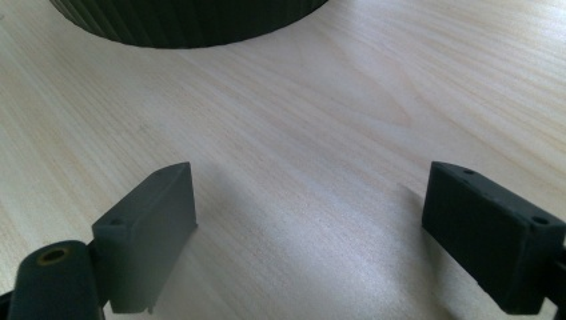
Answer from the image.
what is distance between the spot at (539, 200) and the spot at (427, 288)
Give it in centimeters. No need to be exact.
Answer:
6 cm.
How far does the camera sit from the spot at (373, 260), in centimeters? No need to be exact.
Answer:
10 cm.
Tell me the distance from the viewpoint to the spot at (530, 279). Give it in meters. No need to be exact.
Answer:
0.06 m.
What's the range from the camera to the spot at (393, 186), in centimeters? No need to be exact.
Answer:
11 cm.
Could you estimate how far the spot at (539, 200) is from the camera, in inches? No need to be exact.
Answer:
4 in.
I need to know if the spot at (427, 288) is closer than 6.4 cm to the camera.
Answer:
No.
